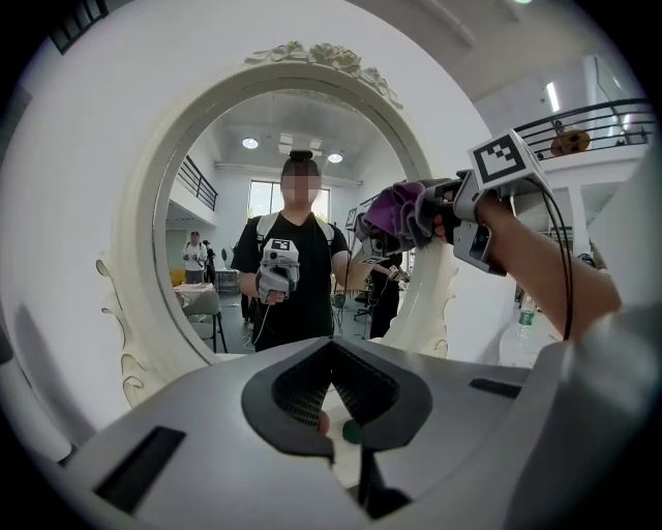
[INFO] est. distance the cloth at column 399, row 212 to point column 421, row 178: 0.109 m.
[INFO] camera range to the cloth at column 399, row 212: 0.254 m.
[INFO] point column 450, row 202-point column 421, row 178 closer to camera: Point column 450, row 202.
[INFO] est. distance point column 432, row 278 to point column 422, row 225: 0.107 m.
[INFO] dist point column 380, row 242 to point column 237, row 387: 0.306 m.
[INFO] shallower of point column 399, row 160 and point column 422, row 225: Point column 422, row 225.
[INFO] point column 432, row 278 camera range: 0.264 m.
